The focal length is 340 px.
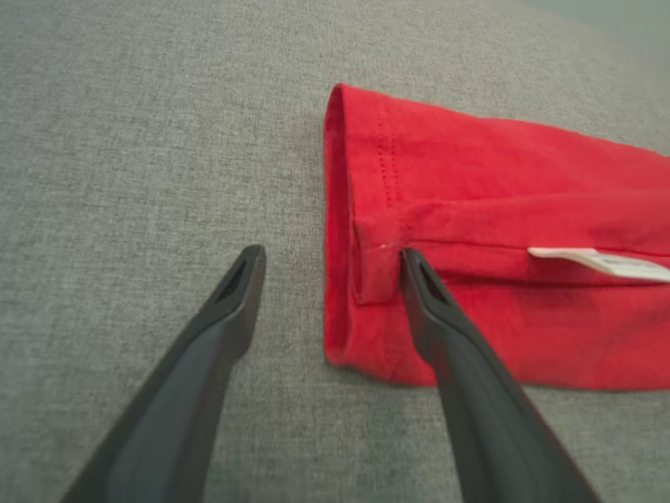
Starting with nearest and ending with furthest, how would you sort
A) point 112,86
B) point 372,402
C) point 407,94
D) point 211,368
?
point 211,368, point 372,402, point 112,86, point 407,94

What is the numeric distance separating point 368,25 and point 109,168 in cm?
16.9

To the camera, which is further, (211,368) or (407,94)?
(407,94)

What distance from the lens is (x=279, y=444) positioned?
0.282ft

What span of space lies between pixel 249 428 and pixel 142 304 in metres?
0.04

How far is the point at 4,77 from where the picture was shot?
120 mm

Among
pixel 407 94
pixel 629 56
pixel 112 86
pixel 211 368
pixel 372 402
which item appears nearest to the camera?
pixel 211 368

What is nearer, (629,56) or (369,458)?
(369,458)

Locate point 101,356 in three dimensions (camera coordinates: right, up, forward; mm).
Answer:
(-61, -27, 85)

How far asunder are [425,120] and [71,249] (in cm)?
13.5

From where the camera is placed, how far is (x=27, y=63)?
0.13m

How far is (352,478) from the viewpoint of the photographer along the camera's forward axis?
87mm

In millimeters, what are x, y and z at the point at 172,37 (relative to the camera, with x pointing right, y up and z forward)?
(-74, 98, 153)

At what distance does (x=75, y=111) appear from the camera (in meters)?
0.12

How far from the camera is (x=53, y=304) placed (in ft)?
0.29

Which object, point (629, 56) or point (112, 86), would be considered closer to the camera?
point (112, 86)

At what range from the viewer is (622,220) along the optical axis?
14.2 centimetres

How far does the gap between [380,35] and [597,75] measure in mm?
174

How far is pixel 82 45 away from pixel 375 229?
0.15 meters

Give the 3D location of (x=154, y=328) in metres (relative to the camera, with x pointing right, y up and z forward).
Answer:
(-0.050, -0.021, 0.091)

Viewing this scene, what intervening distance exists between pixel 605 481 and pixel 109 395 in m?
0.15

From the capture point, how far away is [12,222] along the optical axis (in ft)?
0.31

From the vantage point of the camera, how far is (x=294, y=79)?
15.7 cm
